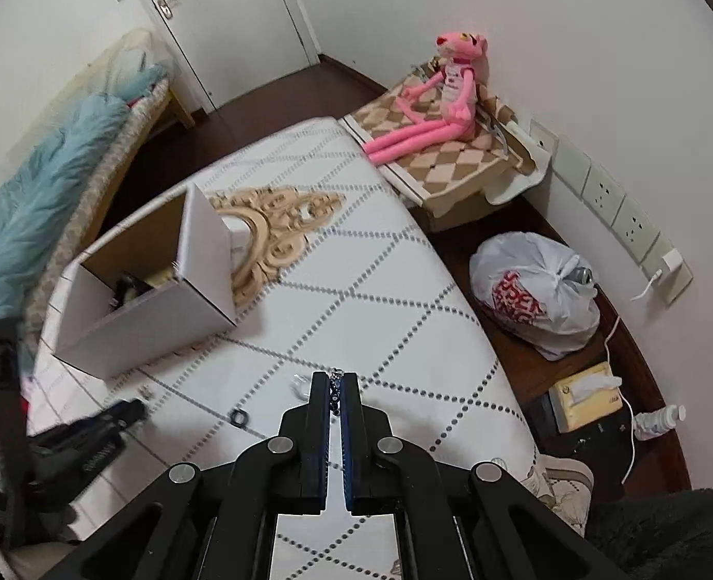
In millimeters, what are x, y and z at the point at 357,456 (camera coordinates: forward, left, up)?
(70, -1, -40)

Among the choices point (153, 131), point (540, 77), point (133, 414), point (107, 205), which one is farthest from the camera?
point (153, 131)

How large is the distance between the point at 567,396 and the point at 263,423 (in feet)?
1.687

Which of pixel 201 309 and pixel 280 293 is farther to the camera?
pixel 280 293

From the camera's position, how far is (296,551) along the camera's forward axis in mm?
139

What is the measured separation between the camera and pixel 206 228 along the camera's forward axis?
0.244 meters

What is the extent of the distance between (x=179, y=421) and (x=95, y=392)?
0.142 m

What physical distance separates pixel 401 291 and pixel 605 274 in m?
0.556

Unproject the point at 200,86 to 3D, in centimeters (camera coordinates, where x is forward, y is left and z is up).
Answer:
(176.4, 109.3, 149.8)

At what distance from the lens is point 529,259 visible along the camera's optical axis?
54.0 centimetres

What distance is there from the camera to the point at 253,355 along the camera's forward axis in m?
0.222

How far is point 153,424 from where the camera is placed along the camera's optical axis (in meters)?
0.205

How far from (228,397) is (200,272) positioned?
93 mm

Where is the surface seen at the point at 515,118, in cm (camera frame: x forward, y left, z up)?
(57.4, -36.1, 38.5)

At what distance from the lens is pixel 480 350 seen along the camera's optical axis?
0.186 m

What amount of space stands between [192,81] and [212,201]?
2.170 metres

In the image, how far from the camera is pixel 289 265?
260 millimetres

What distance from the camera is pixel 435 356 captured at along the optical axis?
191mm

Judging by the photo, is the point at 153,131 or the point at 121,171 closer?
the point at 121,171

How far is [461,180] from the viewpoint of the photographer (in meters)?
0.588

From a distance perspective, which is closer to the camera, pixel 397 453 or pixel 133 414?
pixel 397 453

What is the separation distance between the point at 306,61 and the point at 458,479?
8.437ft

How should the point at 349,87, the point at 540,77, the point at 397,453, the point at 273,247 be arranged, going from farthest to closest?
the point at 349,87, the point at 540,77, the point at 273,247, the point at 397,453
